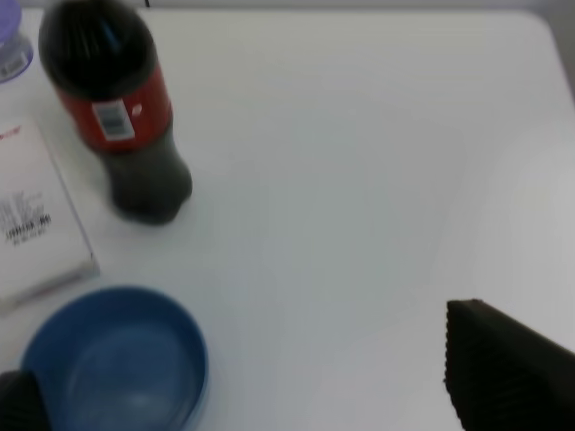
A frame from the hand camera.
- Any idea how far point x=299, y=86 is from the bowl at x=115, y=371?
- roughly 12.2in
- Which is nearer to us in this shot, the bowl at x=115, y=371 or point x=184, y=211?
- the bowl at x=115, y=371
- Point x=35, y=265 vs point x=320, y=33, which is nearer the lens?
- Looks like point x=35, y=265.
